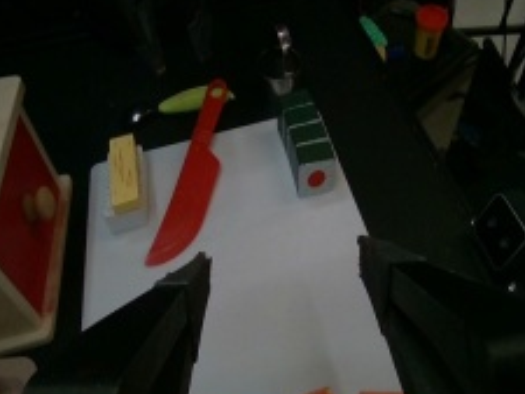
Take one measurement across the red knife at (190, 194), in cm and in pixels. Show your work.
True size ≈ 18.1 cm
Endpoints: (167, 259), (227, 92)
Apparent size = √((227 - 167)² + (259 - 92)²) = 177 px
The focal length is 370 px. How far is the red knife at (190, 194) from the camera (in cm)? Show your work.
Depth = focal length · true size / apparent size = 370 · 18.1 / 177 = 37.8 cm
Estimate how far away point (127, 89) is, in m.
0.47
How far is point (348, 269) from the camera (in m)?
0.34
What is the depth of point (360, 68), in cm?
48.9
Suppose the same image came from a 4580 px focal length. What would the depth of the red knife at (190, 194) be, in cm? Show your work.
Depth = focal length · true size / apparent size = 4580 · 18.1 / 177 = 468.4 cm
